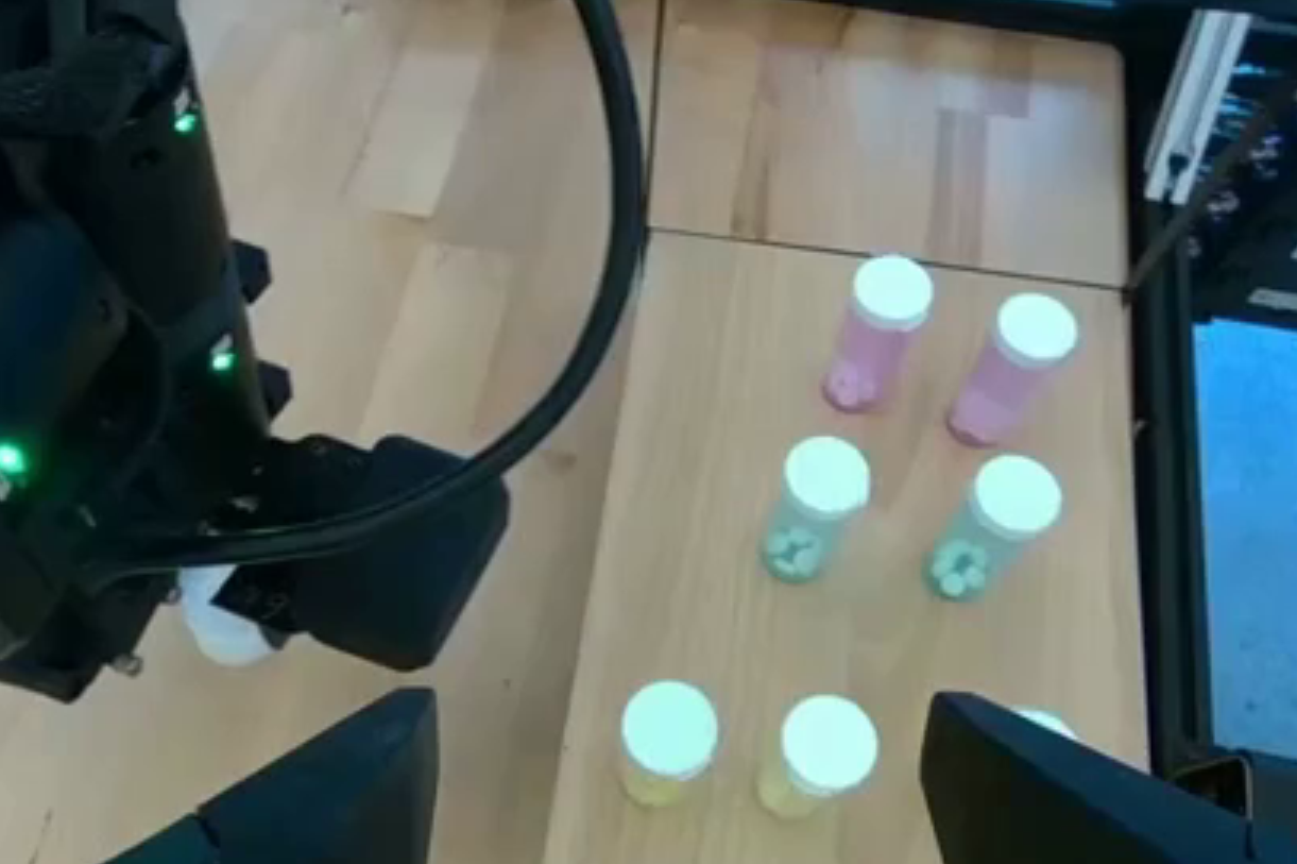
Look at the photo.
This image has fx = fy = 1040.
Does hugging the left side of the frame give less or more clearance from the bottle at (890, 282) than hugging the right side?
More
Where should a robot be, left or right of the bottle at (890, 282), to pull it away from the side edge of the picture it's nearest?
Left
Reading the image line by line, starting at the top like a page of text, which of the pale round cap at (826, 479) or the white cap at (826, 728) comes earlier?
The pale round cap
